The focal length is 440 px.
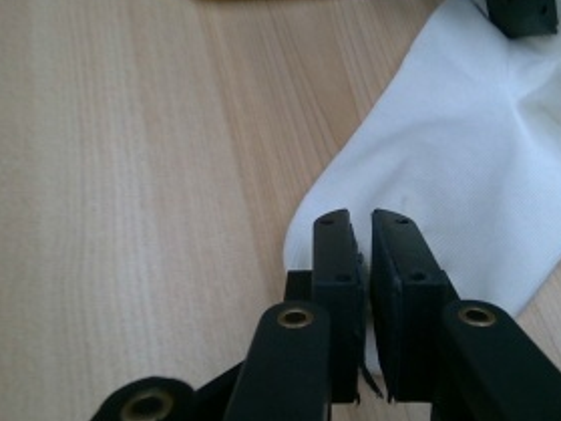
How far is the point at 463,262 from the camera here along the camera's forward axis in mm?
111

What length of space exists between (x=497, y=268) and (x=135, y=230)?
104mm

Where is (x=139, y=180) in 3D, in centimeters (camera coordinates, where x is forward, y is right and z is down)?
(14.4, -4.4, -1.0)

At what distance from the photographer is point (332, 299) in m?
0.074

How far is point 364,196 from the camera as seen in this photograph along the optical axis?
0.121m

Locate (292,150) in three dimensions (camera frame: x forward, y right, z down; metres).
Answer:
(0.148, 0.004, -0.020)

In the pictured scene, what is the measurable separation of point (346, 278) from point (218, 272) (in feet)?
0.201

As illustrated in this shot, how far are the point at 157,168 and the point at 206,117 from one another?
0.081 ft

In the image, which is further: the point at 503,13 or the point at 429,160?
the point at 503,13

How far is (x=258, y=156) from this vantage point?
5.81 inches

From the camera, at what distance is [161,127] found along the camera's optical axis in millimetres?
153

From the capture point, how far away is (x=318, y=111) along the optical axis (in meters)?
0.156

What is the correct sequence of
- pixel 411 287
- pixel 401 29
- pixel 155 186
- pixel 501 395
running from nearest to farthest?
1. pixel 501 395
2. pixel 411 287
3. pixel 155 186
4. pixel 401 29

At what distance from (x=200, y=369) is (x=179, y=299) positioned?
2.0 centimetres

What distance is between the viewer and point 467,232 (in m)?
0.116

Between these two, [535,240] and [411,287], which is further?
[535,240]

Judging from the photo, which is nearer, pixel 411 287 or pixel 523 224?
pixel 411 287

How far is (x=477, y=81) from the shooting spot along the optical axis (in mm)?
157

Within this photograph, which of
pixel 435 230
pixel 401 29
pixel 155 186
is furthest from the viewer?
pixel 401 29

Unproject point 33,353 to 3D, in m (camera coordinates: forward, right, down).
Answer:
(0.121, -0.065, 0.038)

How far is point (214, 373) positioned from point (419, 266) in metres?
0.068

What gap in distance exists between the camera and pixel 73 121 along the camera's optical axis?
0.155m

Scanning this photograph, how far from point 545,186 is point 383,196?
5.5 cm
